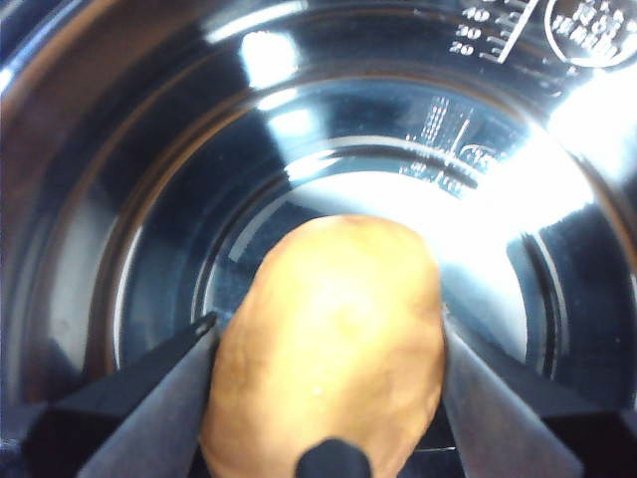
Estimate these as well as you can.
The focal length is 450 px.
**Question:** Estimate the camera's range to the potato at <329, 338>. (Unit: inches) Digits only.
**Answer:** 4.1

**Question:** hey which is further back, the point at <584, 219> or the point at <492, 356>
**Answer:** point at <584, 219>

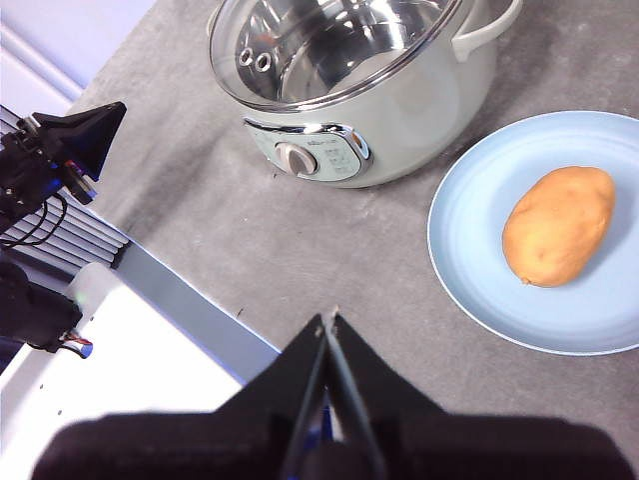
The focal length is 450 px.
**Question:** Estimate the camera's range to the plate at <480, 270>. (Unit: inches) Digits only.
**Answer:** 14.5

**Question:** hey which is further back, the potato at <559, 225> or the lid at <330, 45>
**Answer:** lid

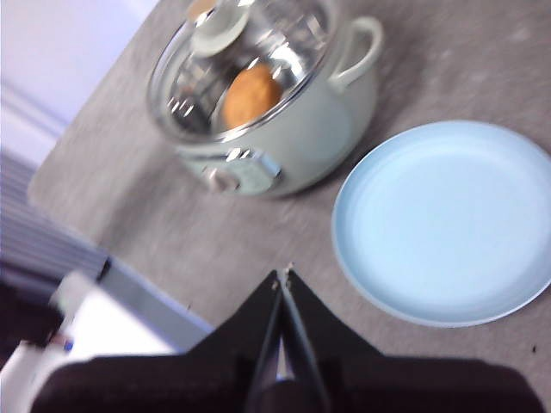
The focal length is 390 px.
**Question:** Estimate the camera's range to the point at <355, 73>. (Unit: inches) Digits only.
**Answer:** 13.8

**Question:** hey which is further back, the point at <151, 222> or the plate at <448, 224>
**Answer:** point at <151, 222>

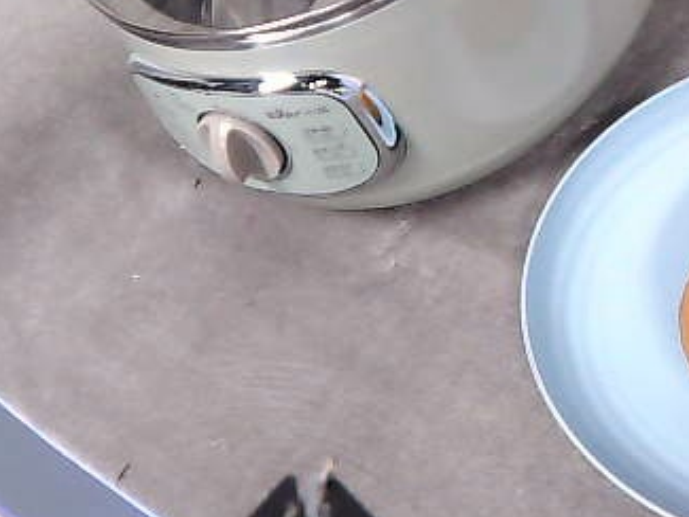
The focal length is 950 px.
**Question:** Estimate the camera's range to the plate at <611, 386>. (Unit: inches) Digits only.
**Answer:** 14.7

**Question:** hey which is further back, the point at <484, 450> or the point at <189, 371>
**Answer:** point at <189, 371>

